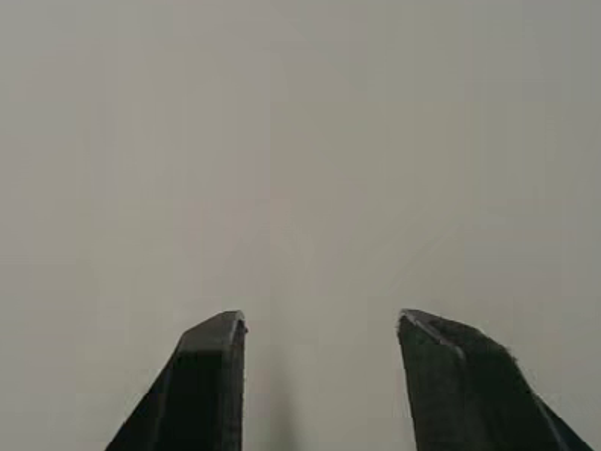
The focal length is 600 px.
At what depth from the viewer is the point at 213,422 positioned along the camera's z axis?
6.5 centimetres

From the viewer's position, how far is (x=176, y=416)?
66 mm

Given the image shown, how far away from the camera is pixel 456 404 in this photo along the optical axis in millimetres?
73

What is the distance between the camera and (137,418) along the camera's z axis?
6.8 centimetres

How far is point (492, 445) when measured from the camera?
6.2 centimetres
